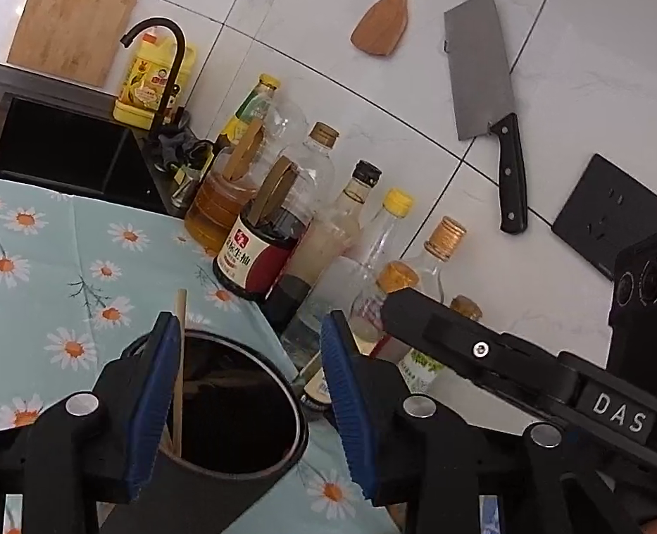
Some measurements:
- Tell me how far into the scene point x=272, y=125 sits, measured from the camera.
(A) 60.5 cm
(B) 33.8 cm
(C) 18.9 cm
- (A)
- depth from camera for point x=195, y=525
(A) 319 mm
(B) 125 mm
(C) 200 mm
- (C)
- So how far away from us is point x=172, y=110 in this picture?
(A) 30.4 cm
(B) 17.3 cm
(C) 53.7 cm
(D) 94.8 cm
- (D)
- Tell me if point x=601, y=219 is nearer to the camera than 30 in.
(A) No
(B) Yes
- (B)
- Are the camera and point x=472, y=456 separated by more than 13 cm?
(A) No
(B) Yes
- (A)
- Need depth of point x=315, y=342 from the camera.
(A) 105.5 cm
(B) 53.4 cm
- (B)
